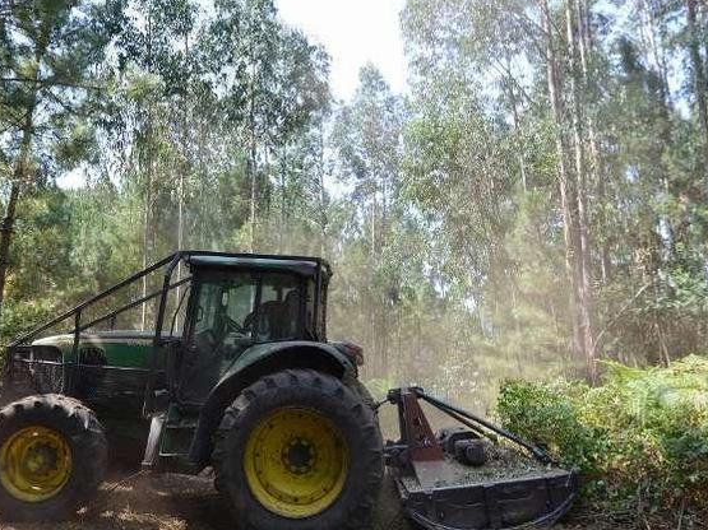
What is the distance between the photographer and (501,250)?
25.1 metres

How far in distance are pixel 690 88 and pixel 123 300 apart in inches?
894

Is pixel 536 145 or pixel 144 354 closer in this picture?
pixel 144 354

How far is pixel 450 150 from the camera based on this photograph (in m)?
23.4

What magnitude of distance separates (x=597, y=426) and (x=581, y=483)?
1.07 m

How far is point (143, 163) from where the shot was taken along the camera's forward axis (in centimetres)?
1795

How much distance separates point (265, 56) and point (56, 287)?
10.1 meters

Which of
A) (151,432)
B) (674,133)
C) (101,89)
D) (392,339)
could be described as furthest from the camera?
(392,339)

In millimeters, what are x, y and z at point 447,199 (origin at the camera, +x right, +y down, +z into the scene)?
(3566, -2577, 24601)

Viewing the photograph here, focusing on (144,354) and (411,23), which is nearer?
(144,354)

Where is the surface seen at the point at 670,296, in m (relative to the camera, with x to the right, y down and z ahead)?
(8.49, 0.83, 17.74)

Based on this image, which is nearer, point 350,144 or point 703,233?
point 703,233

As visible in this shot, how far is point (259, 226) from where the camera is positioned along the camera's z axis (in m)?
24.0

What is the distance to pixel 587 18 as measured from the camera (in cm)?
2106

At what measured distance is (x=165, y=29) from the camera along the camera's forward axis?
60.5 ft

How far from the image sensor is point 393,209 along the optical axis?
3401cm

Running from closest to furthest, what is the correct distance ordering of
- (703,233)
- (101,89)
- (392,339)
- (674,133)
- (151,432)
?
(151,432) → (101,89) → (703,233) → (674,133) → (392,339)

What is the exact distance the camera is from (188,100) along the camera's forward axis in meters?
19.5

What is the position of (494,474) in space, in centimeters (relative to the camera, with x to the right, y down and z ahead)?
(100, 152, 464)

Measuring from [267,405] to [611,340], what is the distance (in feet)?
53.7

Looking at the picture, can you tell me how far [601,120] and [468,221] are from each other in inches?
239

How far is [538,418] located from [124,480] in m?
3.65

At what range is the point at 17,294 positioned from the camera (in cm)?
1589
